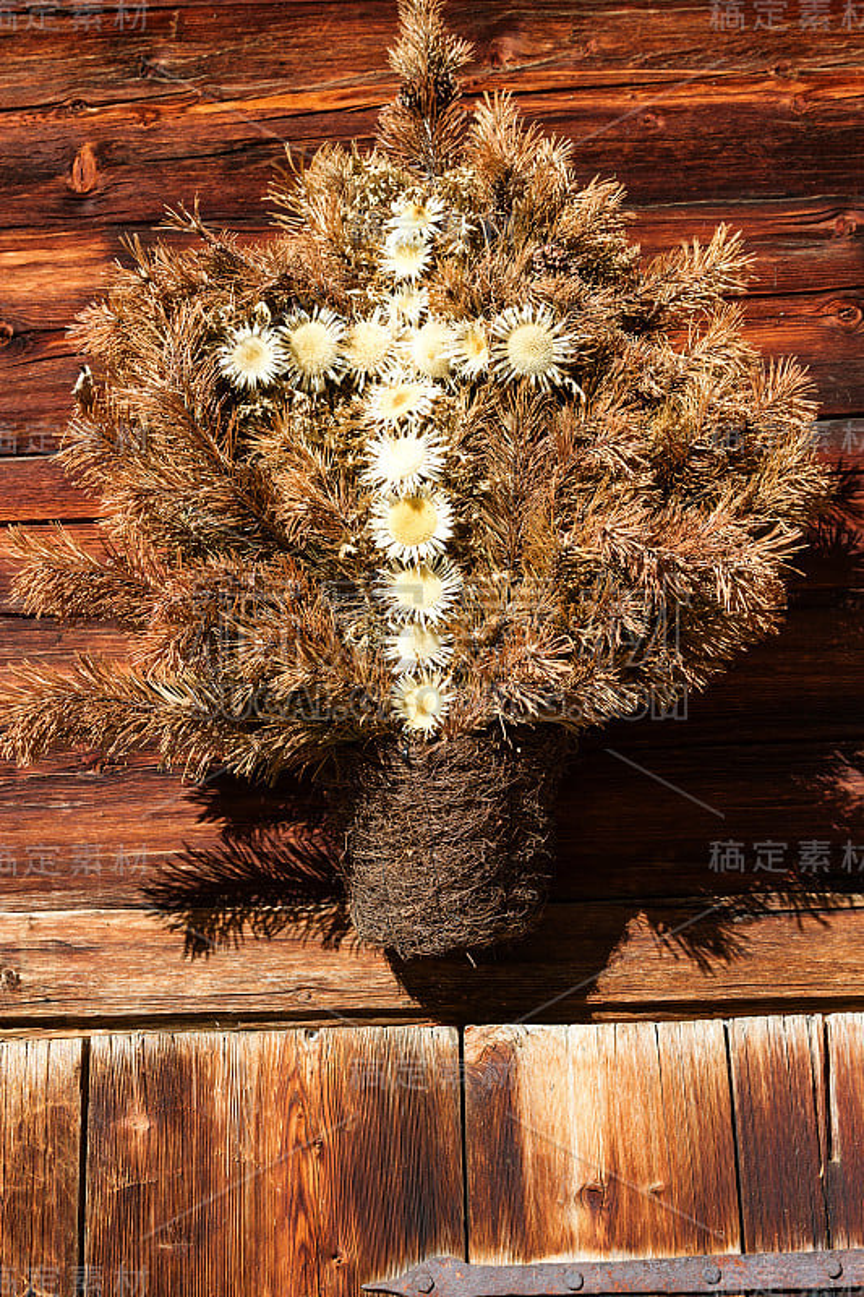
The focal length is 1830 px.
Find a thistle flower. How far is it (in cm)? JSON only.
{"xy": [532, 346], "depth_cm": 136.6}
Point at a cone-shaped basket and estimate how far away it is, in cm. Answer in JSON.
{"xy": [451, 840], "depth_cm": 138.6}
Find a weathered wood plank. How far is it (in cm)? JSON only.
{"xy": [598, 1142], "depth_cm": 145.5}
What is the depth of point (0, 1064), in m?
1.470
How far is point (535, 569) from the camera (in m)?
1.358
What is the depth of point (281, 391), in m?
1.411
